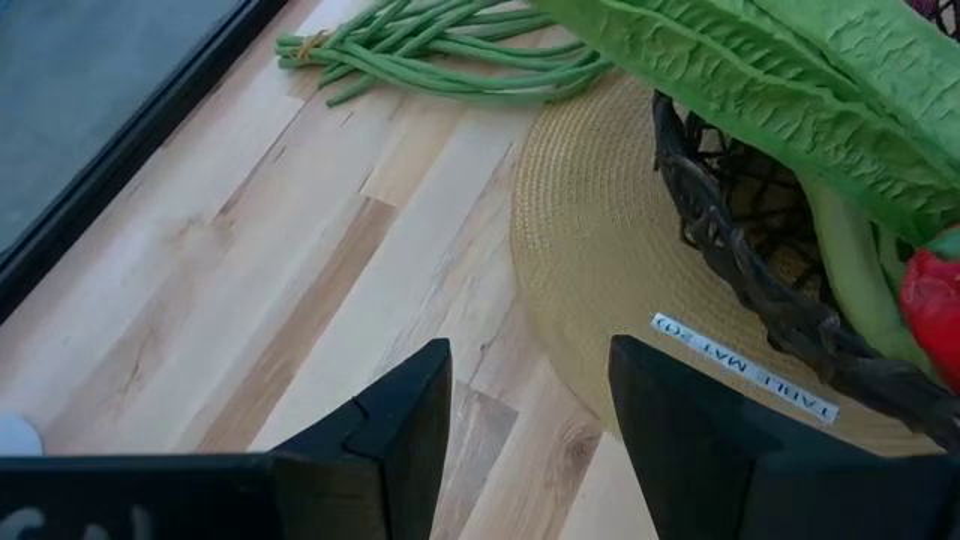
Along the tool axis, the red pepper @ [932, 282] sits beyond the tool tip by 6 cm.
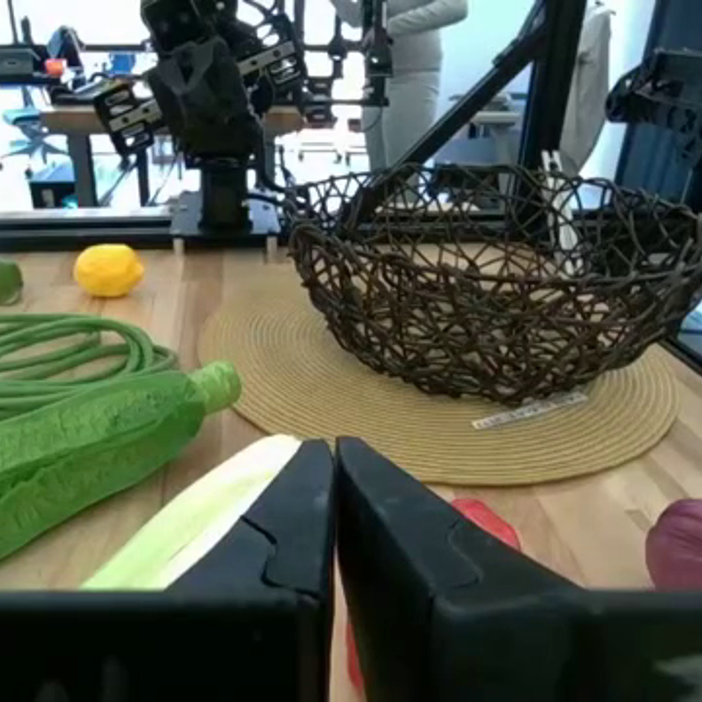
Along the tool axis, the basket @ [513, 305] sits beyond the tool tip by 27 cm.
